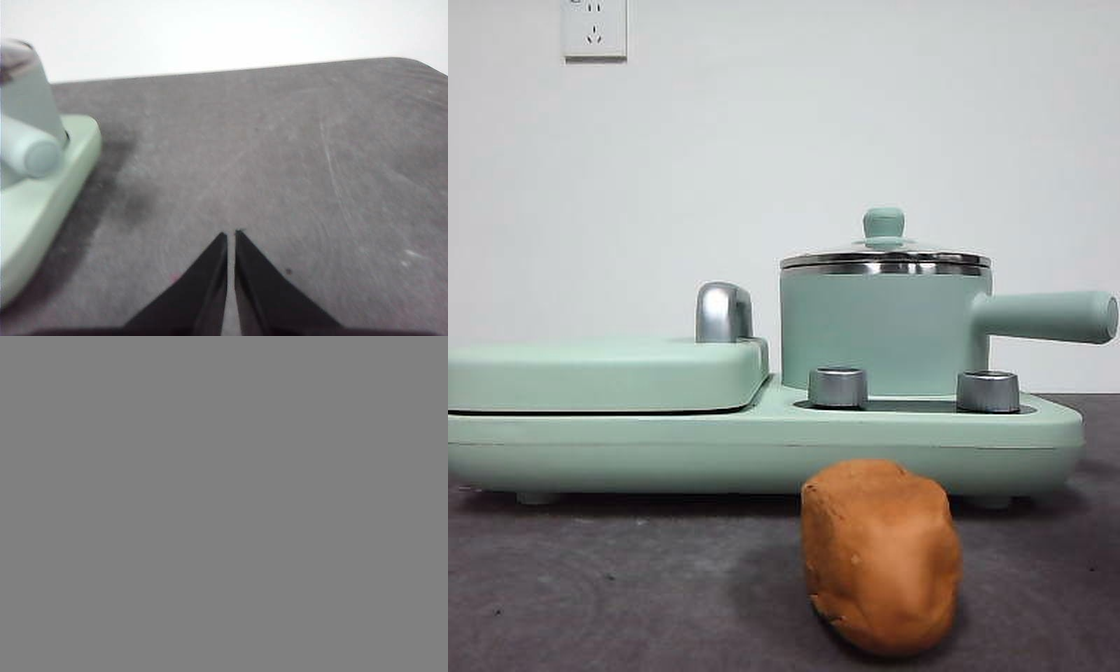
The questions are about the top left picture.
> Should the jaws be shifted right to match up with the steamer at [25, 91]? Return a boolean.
false
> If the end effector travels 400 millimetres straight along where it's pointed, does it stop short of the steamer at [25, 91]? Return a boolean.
false
